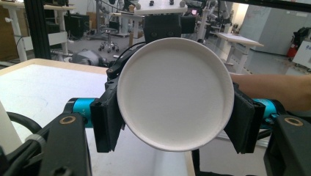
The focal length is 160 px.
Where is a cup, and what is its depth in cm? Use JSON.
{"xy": [175, 94], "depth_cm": 7.7}
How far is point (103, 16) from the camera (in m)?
3.776
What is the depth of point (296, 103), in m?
0.264
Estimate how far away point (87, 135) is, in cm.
28.5
